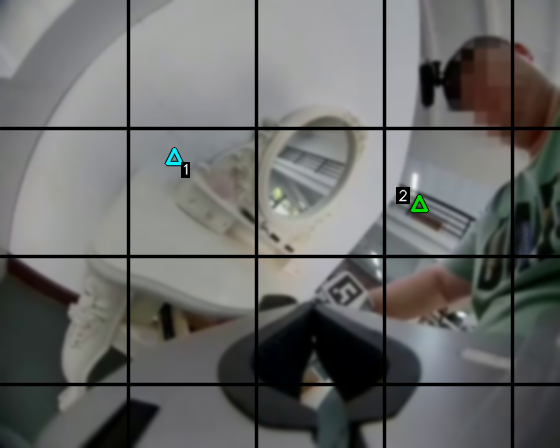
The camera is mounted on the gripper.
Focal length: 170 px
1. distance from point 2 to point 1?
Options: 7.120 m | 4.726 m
4.726 m
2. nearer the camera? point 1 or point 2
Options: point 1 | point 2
point 1
